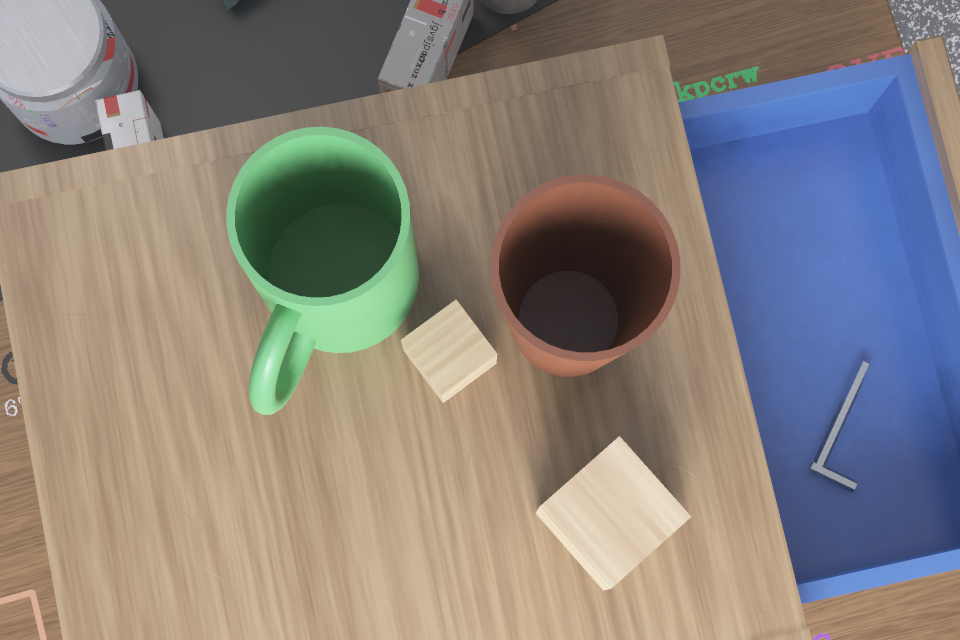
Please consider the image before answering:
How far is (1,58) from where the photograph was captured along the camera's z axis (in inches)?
40.70

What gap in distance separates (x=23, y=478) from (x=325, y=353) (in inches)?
17.17

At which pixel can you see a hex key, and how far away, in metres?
(836, 430), 0.806 metres

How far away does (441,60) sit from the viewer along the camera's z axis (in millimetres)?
1079

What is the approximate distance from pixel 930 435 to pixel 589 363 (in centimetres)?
25.1

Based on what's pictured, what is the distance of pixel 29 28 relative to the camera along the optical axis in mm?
1037

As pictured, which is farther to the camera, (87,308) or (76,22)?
(76,22)

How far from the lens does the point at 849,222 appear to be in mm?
828

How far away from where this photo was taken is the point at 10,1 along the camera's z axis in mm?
1040

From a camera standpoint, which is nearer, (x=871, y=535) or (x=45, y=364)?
(x=45, y=364)

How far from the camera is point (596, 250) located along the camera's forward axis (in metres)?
0.696

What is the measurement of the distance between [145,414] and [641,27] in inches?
21.22

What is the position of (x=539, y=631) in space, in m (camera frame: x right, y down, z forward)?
(0.024, 0.125, 0.709)

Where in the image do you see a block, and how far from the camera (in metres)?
(449,351), 0.700 metres

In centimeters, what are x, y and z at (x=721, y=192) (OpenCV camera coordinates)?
(11.4, -6.0, 83.0)

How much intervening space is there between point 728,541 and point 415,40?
461 mm

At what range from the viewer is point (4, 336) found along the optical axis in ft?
3.640

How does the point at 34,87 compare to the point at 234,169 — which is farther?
the point at 34,87

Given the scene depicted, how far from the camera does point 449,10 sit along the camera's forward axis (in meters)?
1.073
